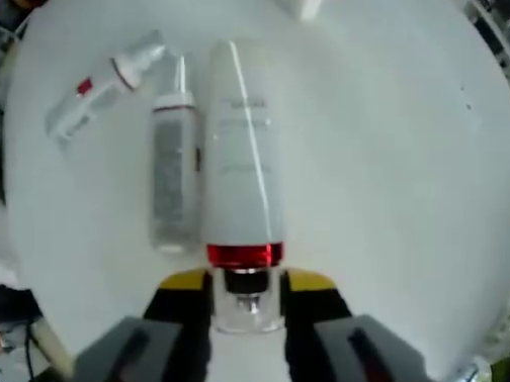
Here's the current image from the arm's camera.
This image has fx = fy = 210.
> Does the width of the bottle at (243, 213) exceed 86 mm?
a) No
b) Yes
a) No
> Looking at this photo, what's the depth of the bottle at (243, 213)?
a) 63 mm
b) 93 mm
c) 29 mm
d) 43 mm
b) 93 mm
